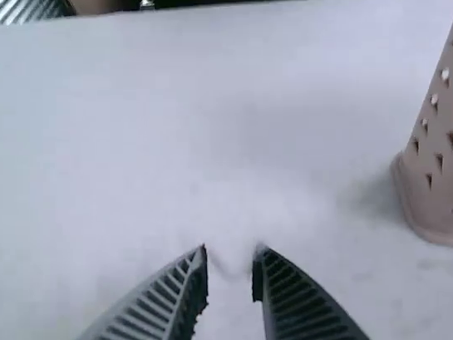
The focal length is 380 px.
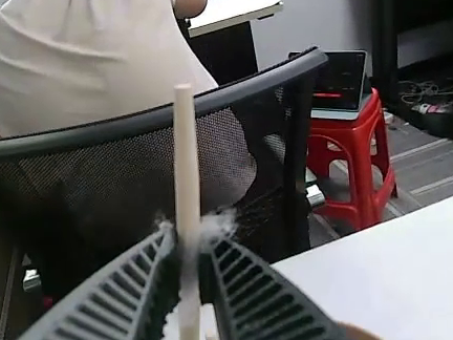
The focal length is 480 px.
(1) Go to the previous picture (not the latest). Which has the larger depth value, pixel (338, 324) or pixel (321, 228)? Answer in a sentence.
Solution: When pixel (338, 324) and pixel (321, 228) are compared by camera distance, the farther is pixel (321, 228).
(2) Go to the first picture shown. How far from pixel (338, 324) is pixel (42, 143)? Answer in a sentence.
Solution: Pixel (42, 143) and pixel (338, 324) sit about 25.3cm from each other.
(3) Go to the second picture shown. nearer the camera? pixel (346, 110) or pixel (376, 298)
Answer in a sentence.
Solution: Weighing pixel (346, 110) against pixel (376, 298) for camera distance, the nearer is pixel (376, 298).
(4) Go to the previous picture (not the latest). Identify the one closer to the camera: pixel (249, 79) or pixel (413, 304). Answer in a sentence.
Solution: Comparing pixel (249, 79) with pixel (413, 304), the nearer to the camera is pixel (413, 304).
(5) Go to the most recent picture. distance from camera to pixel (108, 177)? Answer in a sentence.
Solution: Looking through the camera, pixel (108, 177) is about 65.4cm away.
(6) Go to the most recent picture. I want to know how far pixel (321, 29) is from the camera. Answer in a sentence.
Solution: The distance between the lens and pixel (321, 29) is 240.3cm.
